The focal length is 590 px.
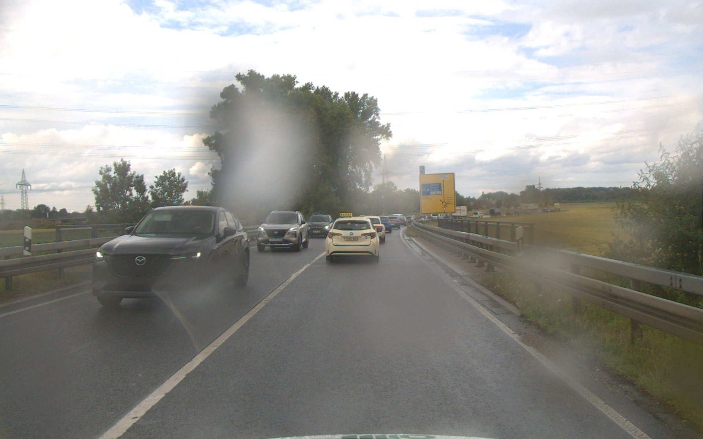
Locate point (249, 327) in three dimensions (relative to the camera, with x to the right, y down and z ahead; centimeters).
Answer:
(-149, 148, 817)

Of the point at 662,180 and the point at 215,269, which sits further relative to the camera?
the point at 215,269

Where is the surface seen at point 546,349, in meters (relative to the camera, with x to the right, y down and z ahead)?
(2.23, 1.50, 6.96)

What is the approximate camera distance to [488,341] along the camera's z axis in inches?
291

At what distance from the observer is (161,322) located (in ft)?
28.1

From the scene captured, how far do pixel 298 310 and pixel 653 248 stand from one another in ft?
19.4

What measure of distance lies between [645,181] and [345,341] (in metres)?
5.60

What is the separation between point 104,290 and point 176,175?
2572 inches

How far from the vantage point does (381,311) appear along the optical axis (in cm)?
949

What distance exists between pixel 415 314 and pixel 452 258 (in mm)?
10463

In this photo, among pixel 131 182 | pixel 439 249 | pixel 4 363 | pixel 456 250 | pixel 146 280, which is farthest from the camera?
pixel 131 182

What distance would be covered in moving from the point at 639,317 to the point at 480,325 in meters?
2.37

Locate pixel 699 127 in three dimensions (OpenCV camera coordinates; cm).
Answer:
(506, -124, 873)

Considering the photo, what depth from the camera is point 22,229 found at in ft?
38.9

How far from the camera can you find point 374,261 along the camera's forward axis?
19.1 meters

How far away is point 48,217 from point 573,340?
10094 millimetres

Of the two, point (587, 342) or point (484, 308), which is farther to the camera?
point (484, 308)

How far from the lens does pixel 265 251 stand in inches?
996

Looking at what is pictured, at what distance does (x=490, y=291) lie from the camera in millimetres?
12237

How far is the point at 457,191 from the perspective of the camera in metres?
68.5

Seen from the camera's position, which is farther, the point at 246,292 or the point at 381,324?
the point at 246,292

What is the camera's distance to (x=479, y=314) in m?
9.34

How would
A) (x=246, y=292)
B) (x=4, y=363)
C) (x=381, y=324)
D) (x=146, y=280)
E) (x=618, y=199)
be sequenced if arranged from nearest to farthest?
(x=4, y=363), (x=381, y=324), (x=146, y=280), (x=618, y=199), (x=246, y=292)
